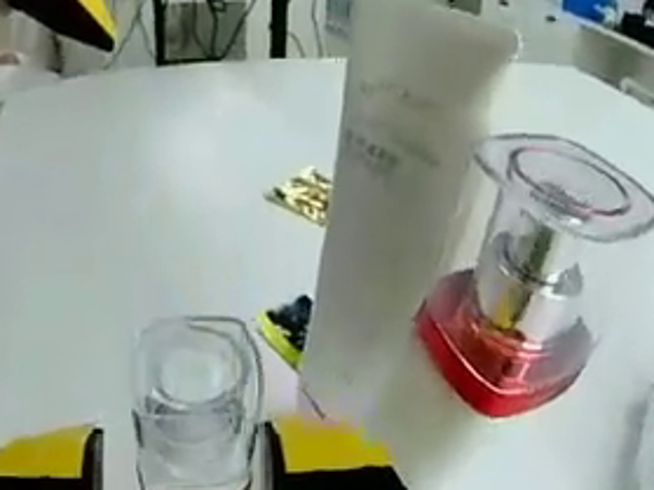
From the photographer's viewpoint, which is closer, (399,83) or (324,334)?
(399,83)

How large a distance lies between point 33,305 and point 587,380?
0.342 m

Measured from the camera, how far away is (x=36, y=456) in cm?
7.9

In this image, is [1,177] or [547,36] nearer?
[1,177]

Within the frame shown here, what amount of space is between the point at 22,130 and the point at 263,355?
0.396m

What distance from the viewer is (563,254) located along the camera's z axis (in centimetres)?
9.1

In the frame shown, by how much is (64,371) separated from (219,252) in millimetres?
136

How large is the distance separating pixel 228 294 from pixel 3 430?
15.3 centimetres

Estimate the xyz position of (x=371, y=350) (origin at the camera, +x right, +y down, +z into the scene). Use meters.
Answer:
(0.016, 0.034, 0.162)

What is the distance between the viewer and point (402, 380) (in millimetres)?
121

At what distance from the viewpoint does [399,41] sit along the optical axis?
124mm

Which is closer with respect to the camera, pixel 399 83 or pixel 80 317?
pixel 399 83

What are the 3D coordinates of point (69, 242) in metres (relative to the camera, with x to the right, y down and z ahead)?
(-0.178, 0.000, 0.312)

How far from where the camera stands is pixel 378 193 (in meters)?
0.143

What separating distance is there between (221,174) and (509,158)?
34.5 cm

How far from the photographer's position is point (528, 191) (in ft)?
0.304

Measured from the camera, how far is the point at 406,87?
4.96 inches

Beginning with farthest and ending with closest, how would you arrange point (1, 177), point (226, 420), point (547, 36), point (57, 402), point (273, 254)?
point (547, 36)
point (1, 177)
point (273, 254)
point (57, 402)
point (226, 420)

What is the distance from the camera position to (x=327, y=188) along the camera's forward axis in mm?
418

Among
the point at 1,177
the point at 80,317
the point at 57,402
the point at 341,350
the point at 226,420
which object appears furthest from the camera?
the point at 1,177

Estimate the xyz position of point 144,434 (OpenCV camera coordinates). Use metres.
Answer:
(-0.037, 0.042, 0.096)

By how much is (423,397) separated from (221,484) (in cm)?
5.0

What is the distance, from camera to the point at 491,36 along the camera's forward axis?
10.4 centimetres
